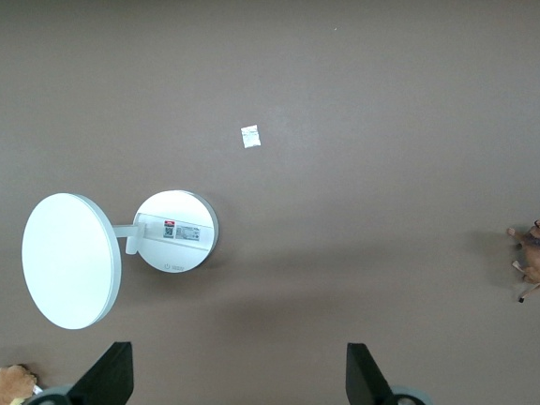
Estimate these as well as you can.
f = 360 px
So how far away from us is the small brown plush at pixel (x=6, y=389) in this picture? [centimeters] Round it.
53 centimetres or so.
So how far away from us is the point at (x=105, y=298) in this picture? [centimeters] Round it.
29 centimetres or so.
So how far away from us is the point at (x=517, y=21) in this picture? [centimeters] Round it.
52 centimetres or so.
